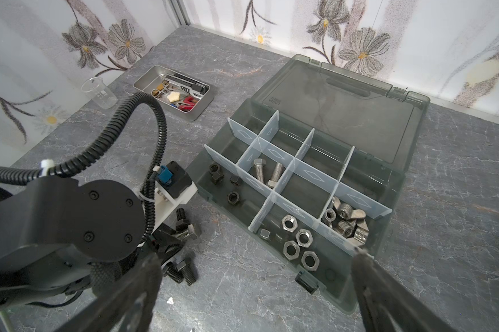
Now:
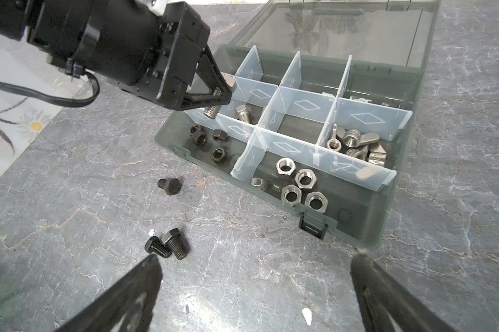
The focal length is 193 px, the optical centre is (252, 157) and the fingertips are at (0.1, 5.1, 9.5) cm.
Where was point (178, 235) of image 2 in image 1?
[190, 263]
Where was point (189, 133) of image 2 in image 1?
[209, 171]
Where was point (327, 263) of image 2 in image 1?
[312, 311]
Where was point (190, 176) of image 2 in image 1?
[205, 210]
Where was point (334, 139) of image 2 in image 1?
[331, 209]
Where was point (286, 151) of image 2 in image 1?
[291, 211]
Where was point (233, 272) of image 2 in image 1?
[235, 306]
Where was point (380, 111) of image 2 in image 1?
[368, 200]
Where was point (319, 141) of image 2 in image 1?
[321, 216]
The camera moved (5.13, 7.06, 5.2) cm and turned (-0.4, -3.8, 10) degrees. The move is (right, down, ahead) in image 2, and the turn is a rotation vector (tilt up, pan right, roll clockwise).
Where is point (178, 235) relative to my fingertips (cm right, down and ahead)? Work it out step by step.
Match in image 1: (190, 263)
Lens distortion: small
With the camera's turn undone = (190, 263) rotated by (0.4, 3.8, -10) degrees = (223, 267)
Shift in x = 223 - 178 = 45 px
Pixels from centre = 223 - 252 = -29 px
Depth = (focal length · move right - pixels from centre · move ahead) / shift = (193 · 5.13 - (-29) · 5.2) / 45 = (990.09 - (-150.8)) / 45 = 1140.89 / 45 = 25.4 cm
Right of the camera ≈ -9.8 cm
Down from the camera ≈ 9.6 cm
Offset = (right, down, depth) - fingertips = (-9.8, 9.6, 25.4) - (0.1, 5.1, 9.5) = (-9.9, 4.5, 15.9) cm
Between the fingers? no
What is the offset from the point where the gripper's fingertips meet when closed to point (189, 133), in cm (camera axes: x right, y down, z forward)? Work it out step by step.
Match in image 1: (209, 171)
Lens distortion: small, but non-square pixels can throw off triangulation
Depth by eye ≈ 32.1 cm
Right of the camera ≈ -10.4 cm
Down from the camera ≈ -3.7 cm
Offset = (right, down, depth) - fingertips = (-10.4, -3.7, 32.1) - (0.1, 5.1, 9.5) = (-10.5, -8.8, 22.6) cm
Between the fingers? no
